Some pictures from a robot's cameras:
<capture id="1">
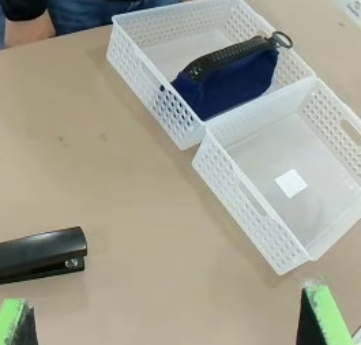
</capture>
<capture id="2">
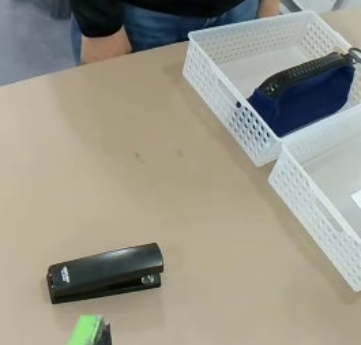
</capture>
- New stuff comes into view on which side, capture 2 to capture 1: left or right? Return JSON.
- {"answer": "right"}
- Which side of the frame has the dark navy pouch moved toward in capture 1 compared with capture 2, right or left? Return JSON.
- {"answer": "left"}
